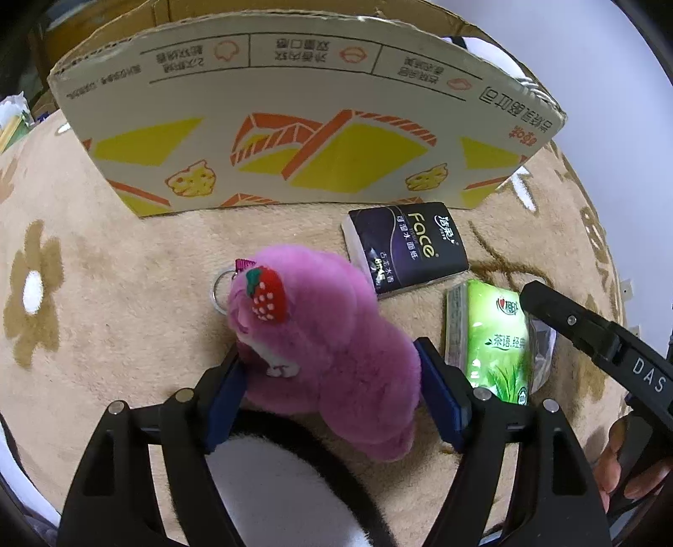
Operator: From the camera's point of view, how much farther is the beige rug at (126, 274) than the open cardboard box at (295, 126)? No need to be exact. Say it as you would aloud.
Robot: Two centimetres.
Operator: From the camera's point of view, how much farther is the dark tissue pack at (408, 248) than the pink plush toy at (328, 349)? No need to be exact. Say it as you would aloud.
Robot: Four centimetres.
Operator: From the camera's point of view, how much farther is the green tissue pack at (501, 337) than point (441, 379)? No need to be exact. Say it as you would aloud.
Robot: Three centimetres.
Operator: From the camera's point of view, how much farther is point (513, 294) than point (186, 152)? No need to be exact. Say it as you would aloud.
Robot: Three centimetres.
Operator: Tell me the distance between the pink plush toy at (328, 349) and the green tissue pack at (501, 337). No need to be exact. Say it as you would aloud.
Robot: Nine centimetres.
Operator: Camera-to-point (320, 164) range? No need to be exact. Say it as you would aloud.
Robot: Twelve centimetres.
Operator: Say the depth of point (303, 391). No need to be exact. Say it as you would aloud.
Robot: Nine centimetres.
